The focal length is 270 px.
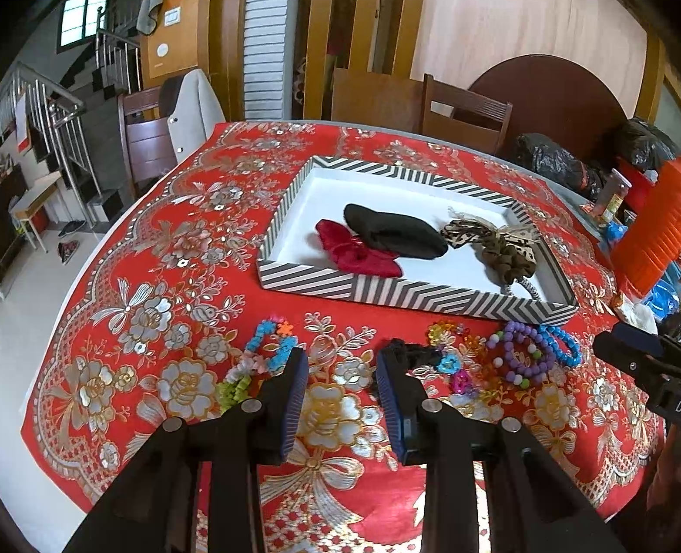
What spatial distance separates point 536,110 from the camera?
790 mm

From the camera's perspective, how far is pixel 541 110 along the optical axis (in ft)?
2.570

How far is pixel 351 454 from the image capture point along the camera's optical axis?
0.490 feet

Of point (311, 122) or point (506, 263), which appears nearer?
point (506, 263)

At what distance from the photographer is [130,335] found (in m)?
0.185

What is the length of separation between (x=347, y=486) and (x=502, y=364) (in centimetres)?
16.2

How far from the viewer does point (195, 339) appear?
0.639ft

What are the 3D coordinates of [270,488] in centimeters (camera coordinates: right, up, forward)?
(-4.6, -13.5, 12.7)

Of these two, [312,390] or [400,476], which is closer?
[400,476]

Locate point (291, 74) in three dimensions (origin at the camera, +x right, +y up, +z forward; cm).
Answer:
(-22.9, 94.5, 97.5)

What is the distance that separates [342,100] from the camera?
0.910 m

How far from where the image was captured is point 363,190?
363mm

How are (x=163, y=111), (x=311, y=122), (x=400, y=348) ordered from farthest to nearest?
(x=163, y=111), (x=311, y=122), (x=400, y=348)

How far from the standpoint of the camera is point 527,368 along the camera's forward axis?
7.49 inches

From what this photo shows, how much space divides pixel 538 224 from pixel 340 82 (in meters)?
0.896

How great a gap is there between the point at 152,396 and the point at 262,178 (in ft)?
1.078

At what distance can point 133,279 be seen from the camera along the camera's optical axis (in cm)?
22.8

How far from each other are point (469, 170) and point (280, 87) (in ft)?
2.931

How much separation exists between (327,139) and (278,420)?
553 mm

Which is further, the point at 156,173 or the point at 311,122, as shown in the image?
the point at 156,173

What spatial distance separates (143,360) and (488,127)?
1.264 m

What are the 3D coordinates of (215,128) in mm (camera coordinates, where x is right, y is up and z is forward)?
(-303, 362, 526)

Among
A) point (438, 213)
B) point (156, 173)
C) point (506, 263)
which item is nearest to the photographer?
point (506, 263)
